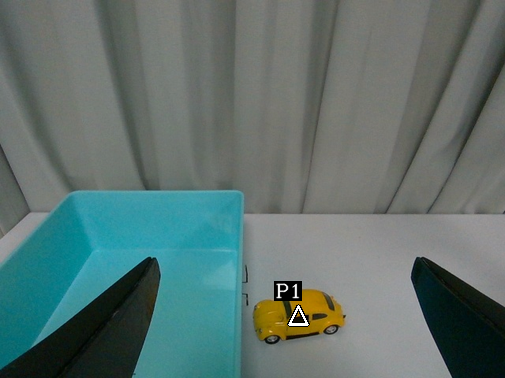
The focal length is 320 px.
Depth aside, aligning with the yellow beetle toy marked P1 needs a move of 42 mm right and 218 mm down.
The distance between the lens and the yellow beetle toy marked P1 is 343 mm.
